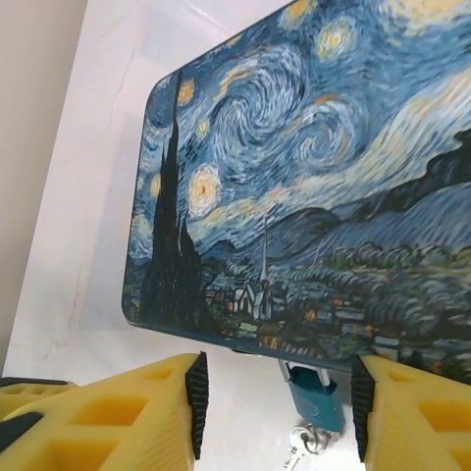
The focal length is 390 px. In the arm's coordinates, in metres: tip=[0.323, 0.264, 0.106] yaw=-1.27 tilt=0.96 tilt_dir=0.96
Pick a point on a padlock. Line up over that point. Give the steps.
Padlock: at (314, 390)
Where the gripper would land: (322, 368)
Gap right in the picture ≈ -0.039 m
Gap up in the picture ≈ -0.014 m
Picture right, in the arm's axes = (cos(yaw), sin(yaw)) = (cos(-1.27), sin(-1.27)) = (0.296, -0.955)
Picture up, in the arm's axes = (-sin(yaw), cos(yaw)) = (0.955, 0.296)
Move = gap right × picture right + gap up × picture up = -0.039 × (0.296, -0.955) + (-0.014) × (0.955, 0.296) = (-0.025, 0.033) m
New position = tip + move = (0.323, 0.264) + (-0.025, 0.033) = (0.298, 0.297) m
Distance to move = √((-0.025)² + 0.033²) = 0.041 m
Lined up to begin with (within 0.02 m)? 0.041 ≥ 0.02, so no
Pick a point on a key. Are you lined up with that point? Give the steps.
Key: at (301, 437)
Where the gripper would land: (322, 368)
Gap right in the picture ≈ -0.069 m
Gap up in the picture ≈ -0.043 m
Picture right, in the arm's axes = (cos(yaw), sin(yaw)) = (cos(-1.27), sin(-1.27)) = (0.296, -0.955)
Picture up, in the arm's axes = (-sin(yaw), cos(yaw)) = (0.955, 0.296)
Move = gap right × picture right + gap up × picture up = -0.069 × (0.296, -0.955) + (-0.043) × (0.955, 0.296) = (-0.061, 0.053) m
New position = tip + move = (0.323, 0.264) + (-0.061, 0.053) = (0.262, 0.317) m
Distance to move = √((-0.061)² + 0.053²) = 0.081 m
Lined up (within 0.02 m)? 0.081 ≥ 0.02, so no
